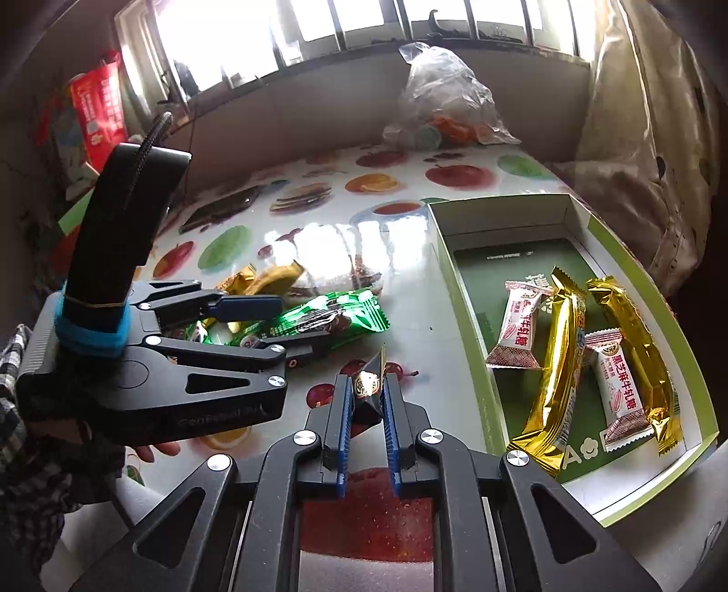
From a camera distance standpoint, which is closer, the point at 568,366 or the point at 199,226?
the point at 568,366

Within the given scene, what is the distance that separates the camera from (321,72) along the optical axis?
1.388 ft

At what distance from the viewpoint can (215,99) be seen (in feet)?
1.49

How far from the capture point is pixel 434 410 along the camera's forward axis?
0.476 feet

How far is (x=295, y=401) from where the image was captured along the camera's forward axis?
16.7 centimetres

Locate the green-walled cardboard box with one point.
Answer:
[460,318]

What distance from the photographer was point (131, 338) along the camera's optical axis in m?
0.09

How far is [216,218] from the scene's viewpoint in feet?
1.34

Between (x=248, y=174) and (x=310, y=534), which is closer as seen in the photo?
(x=310, y=534)

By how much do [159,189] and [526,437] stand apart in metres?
0.17

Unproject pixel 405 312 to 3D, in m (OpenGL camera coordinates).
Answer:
(0.030, -0.002, -0.196)

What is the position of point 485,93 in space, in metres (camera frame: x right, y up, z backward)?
(0.189, 0.335, -0.305)

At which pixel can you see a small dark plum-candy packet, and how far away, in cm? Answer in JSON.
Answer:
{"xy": [368, 386], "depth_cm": 11.7}

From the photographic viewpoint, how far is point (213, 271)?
29.8 centimetres

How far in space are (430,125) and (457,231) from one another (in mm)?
293

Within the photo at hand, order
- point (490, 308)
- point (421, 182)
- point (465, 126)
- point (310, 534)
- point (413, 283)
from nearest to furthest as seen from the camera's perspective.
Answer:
point (310, 534) < point (490, 308) < point (413, 283) < point (421, 182) < point (465, 126)

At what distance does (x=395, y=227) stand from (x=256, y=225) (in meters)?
0.20

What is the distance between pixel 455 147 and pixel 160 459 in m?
0.57

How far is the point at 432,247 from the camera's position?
237 millimetres
